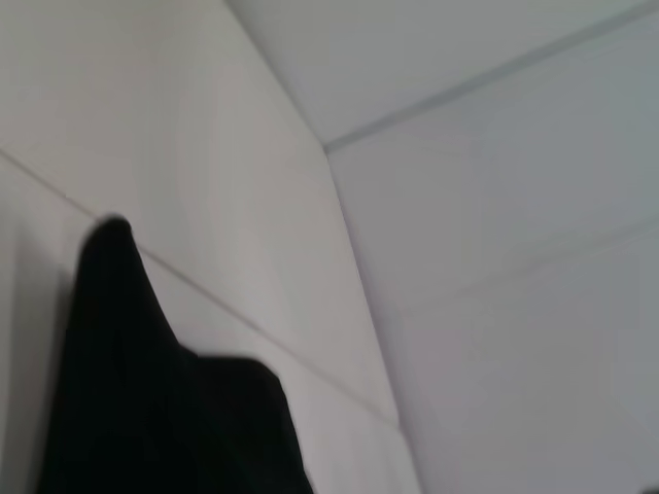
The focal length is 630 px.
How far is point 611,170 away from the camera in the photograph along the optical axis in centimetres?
91.2

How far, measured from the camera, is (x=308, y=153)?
1.041 meters

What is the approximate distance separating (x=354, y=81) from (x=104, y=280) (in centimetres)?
82.3

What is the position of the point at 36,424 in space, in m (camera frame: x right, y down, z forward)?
(-0.126, 0.077, 0.280)

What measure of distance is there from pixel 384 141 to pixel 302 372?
2.008 feet

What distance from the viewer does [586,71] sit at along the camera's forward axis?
0.994 m

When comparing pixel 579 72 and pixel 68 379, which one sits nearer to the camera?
pixel 68 379

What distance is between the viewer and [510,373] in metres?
0.866

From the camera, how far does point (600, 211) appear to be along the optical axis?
0.894 m

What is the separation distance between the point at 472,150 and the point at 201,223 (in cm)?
63.0

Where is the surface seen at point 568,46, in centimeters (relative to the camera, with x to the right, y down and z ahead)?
(40.0, -33.2, 102.8)

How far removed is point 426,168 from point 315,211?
244mm

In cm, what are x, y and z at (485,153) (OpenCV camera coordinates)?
(26.4, -15.7, 101.8)

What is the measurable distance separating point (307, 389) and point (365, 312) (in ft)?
1.228

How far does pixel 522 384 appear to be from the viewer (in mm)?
853

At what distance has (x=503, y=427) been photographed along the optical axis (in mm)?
843

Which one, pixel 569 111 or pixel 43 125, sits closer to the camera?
pixel 43 125

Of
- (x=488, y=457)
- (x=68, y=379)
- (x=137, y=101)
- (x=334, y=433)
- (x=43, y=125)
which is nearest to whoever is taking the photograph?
(x=68, y=379)

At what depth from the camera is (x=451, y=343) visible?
3.024ft

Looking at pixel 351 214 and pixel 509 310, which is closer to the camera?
pixel 509 310

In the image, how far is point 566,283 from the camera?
87.6 centimetres

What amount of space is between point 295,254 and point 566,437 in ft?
1.373

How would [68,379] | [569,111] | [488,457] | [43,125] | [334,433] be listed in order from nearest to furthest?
[68,379]
[43,125]
[334,433]
[488,457]
[569,111]
